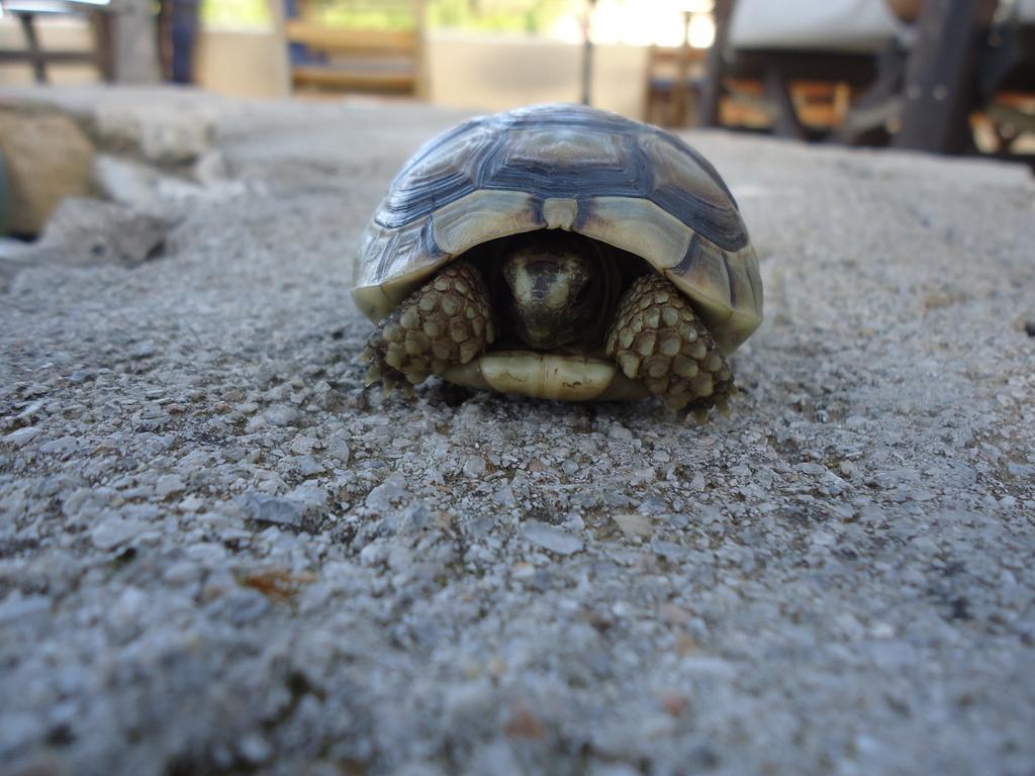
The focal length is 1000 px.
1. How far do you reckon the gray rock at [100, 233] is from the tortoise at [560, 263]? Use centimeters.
Looks like 17 centimeters.
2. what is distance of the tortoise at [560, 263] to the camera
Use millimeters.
Roughly 177 millimeters from the viewpoint.
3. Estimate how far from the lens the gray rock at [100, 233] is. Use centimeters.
Roughly 29 centimeters from the viewpoint.
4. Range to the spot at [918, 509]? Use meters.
Its depth is about 0.16 meters.
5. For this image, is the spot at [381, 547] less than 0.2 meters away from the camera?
Yes
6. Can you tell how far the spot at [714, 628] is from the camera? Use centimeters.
The depth is 13 centimeters.
